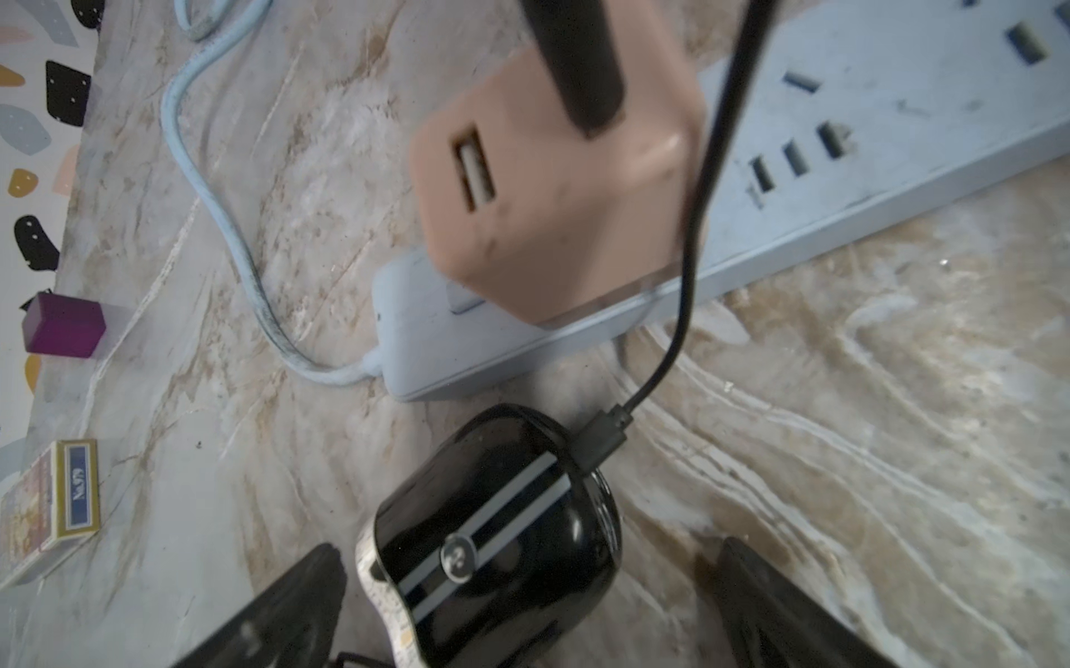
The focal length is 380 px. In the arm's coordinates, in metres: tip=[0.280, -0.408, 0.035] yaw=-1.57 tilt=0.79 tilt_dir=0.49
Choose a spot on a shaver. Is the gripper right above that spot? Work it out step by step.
Shaver: at (492, 538)
Spot straight below the gripper: (528, 559)
Error right in the image: about -0.003 m
Error up in the image: about 0.008 m
Image right, in the arm's axes = (cos(yaw), sin(yaw)) = (cos(-1.57), sin(-1.57)) = (0.001, -1.000)
Image up, in the arm's axes = (-sin(yaw), cos(yaw)) = (1.000, 0.001)
Move = error right * image right + error up * image up = -0.003 * (0.001, -1.000) + 0.008 * (1.000, 0.001) = (0.008, 0.003) m
Target = tip + move = (0.280, -0.408) + (0.008, 0.003) = (0.288, -0.405) m
Distance to move = sqrt(0.008^2 + 0.003^2) = 0.009 m
Lined up (within 0.02 m)? 0.009 < 0.02, so yes
